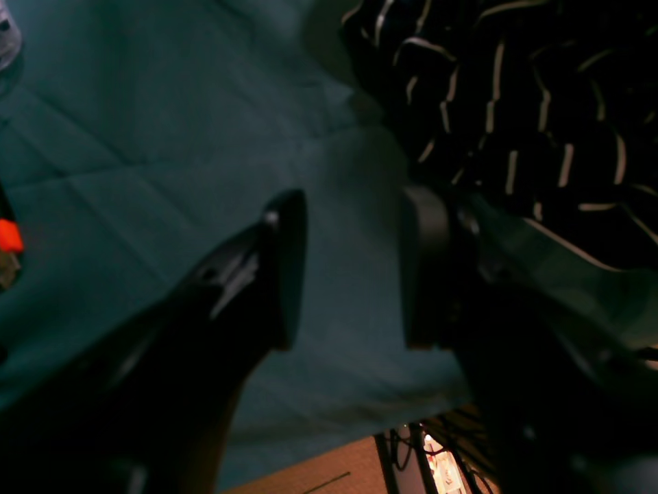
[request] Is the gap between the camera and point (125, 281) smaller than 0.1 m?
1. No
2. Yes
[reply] 1. No
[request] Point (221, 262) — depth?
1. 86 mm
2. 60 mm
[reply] 1. 86 mm
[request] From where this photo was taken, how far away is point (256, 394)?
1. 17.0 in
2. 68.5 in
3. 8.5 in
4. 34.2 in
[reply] 3. 8.5 in
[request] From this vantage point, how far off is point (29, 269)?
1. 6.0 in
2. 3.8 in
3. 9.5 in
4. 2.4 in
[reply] 3. 9.5 in
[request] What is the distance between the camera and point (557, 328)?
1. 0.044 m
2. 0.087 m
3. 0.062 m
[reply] 3. 0.062 m
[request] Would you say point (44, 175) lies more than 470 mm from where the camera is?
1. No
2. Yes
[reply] 1. No
